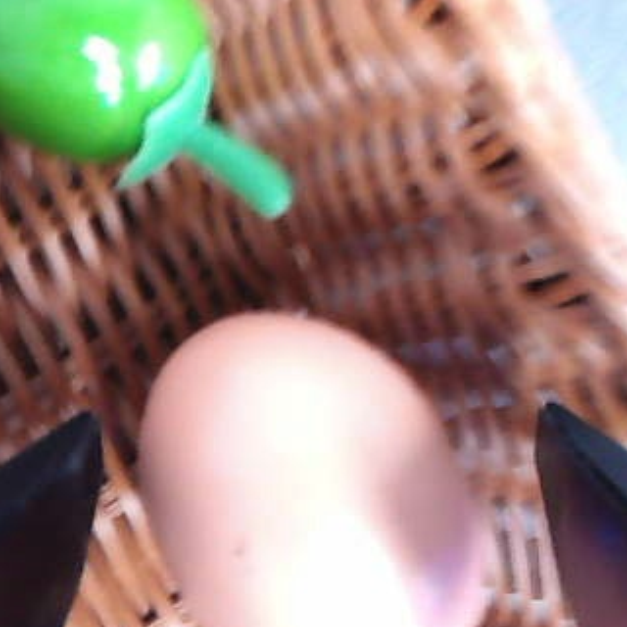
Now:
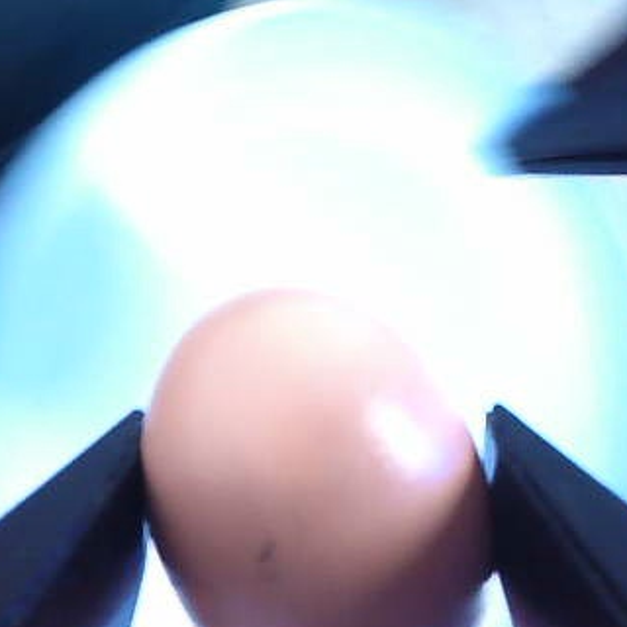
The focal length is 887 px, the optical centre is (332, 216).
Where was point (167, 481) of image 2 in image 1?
moved
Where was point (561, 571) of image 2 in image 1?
on the gripper
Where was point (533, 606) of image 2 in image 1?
on the gripper
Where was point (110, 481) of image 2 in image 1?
on the gripper
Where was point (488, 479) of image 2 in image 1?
on the gripper
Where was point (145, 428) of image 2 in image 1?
on the gripper
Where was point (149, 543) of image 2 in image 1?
on the gripper
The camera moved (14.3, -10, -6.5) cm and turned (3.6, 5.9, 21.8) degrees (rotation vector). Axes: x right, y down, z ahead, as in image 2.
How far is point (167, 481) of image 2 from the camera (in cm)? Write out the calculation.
Match in image 1: it moved, so can't triangulate
Estimated depth ≈ 10.6 cm
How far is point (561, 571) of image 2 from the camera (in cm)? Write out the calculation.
Match in image 1: it moves with the camera, so can't triangulate
Estimated depth ≈ 9.1 cm
